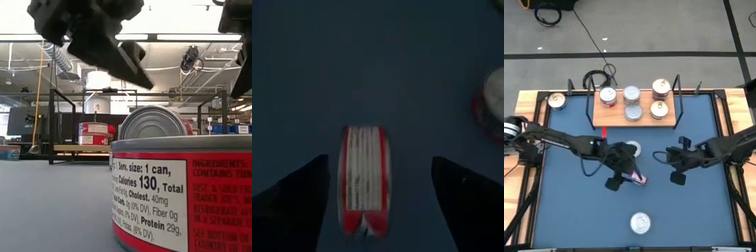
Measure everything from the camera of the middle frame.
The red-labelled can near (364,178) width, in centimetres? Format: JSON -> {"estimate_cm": 3.3}
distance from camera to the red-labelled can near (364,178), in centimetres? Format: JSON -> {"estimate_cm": 14.2}
